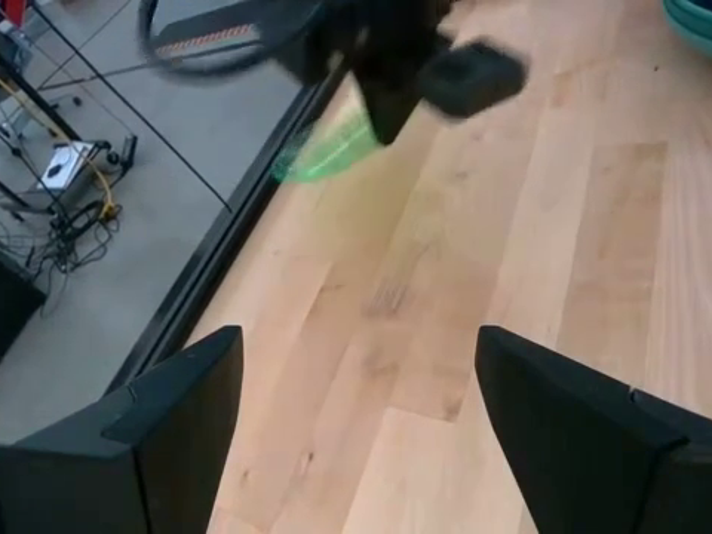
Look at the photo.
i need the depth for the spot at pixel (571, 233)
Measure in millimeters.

about 355 millimeters

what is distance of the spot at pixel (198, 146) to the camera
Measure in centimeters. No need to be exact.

about 264 centimeters

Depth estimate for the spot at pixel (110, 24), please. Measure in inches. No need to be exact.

about 183 inches

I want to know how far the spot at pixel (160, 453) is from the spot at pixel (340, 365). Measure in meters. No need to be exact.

about 0.30 meters

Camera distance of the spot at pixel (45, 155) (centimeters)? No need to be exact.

about 288 centimeters

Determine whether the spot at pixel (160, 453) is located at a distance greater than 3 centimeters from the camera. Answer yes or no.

yes

